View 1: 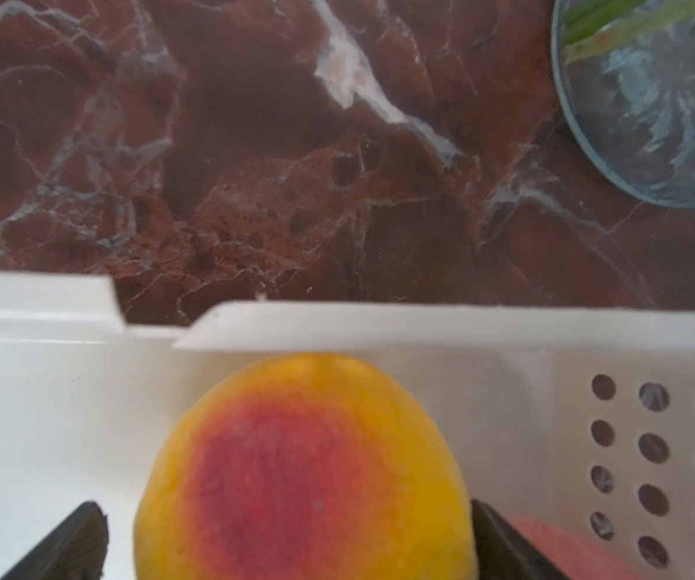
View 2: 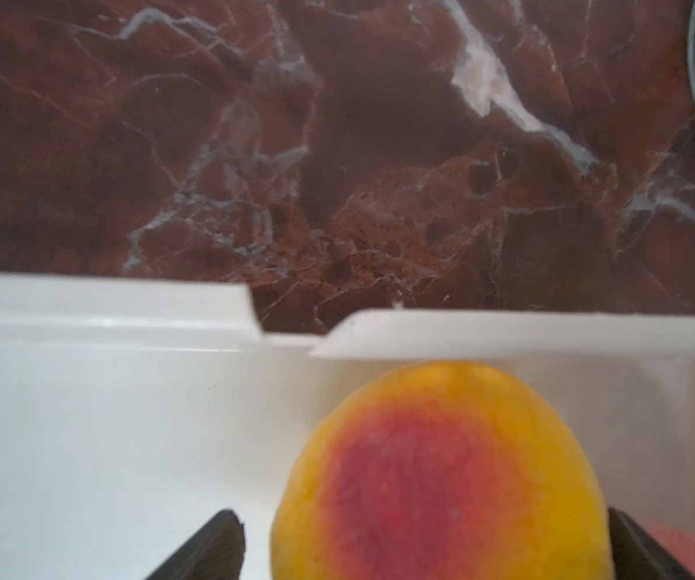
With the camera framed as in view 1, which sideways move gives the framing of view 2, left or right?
left
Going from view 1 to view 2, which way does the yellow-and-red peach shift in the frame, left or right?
right
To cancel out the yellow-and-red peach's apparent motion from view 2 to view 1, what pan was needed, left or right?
left
